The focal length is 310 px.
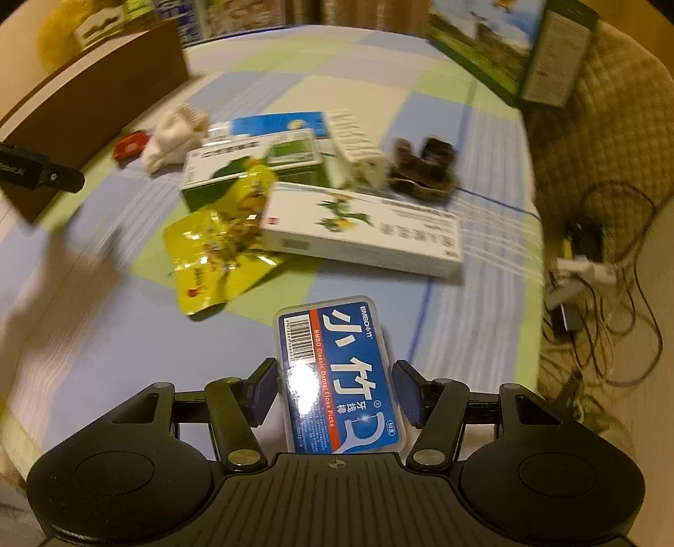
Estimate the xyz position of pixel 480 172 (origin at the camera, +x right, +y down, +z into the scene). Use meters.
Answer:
(0.134, -0.112, 0.263)

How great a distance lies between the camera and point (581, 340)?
48.3 centimetres

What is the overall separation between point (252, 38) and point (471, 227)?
577 millimetres

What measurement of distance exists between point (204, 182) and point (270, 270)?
0.292 ft

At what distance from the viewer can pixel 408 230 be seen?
18.9 cm

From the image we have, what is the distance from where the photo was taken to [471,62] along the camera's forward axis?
14.31 inches

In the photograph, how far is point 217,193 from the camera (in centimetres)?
22.5

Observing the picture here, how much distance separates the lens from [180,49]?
1.068 feet

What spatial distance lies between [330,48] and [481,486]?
22.66 inches

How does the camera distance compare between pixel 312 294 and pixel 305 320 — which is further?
pixel 312 294

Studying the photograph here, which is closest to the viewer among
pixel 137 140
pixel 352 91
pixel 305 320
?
pixel 305 320

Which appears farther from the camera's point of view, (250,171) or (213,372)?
(250,171)

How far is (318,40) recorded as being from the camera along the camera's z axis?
43.8 cm

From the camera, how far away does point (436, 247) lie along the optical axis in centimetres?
18.8

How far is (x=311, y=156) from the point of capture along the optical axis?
22.8 centimetres

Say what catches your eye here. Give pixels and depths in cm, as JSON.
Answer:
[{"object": "blue floss-pick case", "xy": [337, 370], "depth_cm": 12.6}]

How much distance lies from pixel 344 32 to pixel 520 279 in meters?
0.575

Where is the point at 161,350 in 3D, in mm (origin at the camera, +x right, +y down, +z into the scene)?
(-115, 40, 181)
